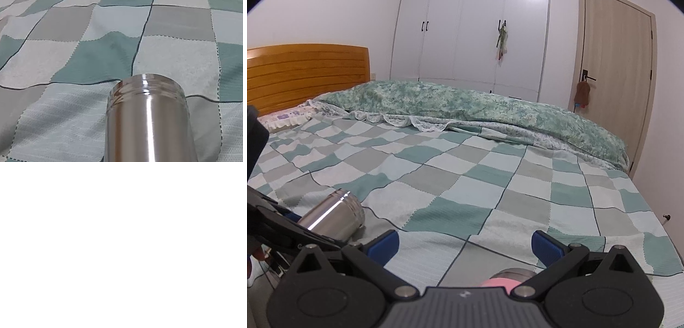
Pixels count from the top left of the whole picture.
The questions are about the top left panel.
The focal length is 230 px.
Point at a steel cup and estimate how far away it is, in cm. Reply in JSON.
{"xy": [150, 152], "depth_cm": 12.0}
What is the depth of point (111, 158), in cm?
12.6
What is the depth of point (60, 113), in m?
0.209
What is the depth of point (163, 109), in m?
0.137
